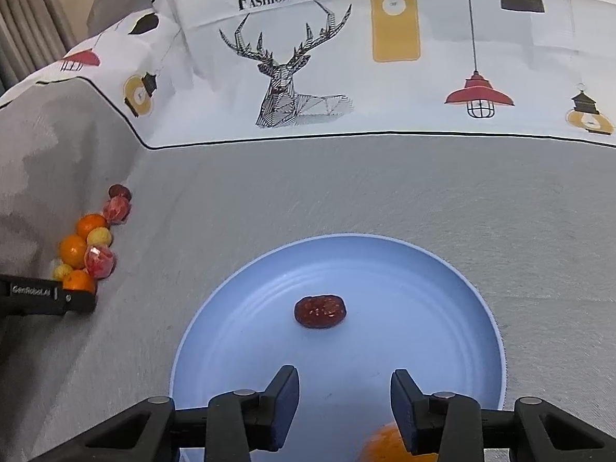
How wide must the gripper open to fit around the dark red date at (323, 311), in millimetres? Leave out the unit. 21
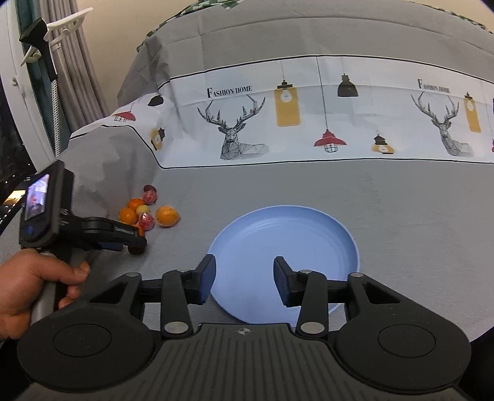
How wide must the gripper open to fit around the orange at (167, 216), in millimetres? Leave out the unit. 41
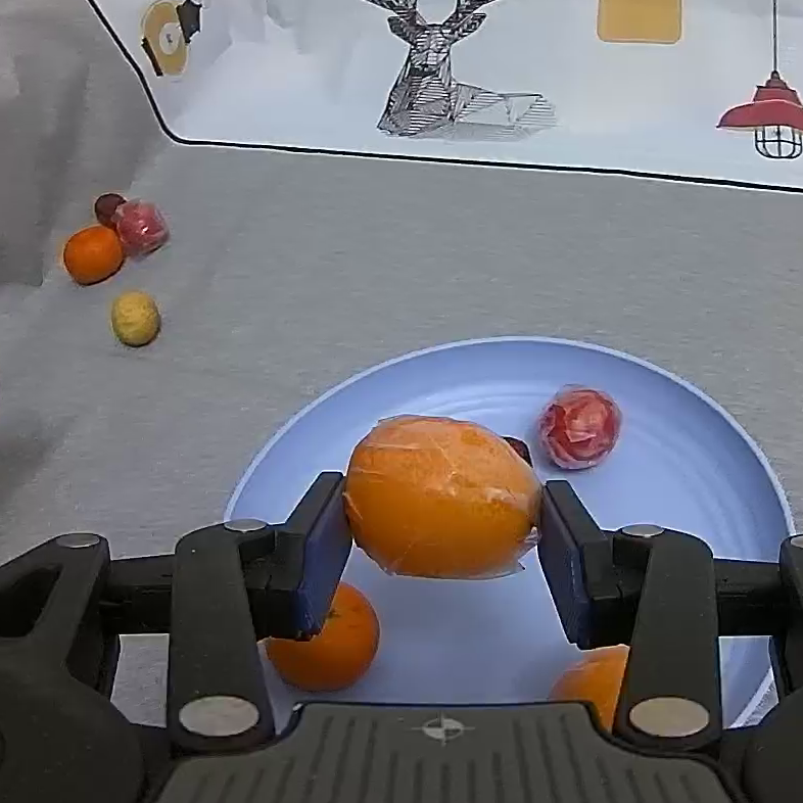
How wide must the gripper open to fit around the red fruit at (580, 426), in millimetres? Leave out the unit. 31
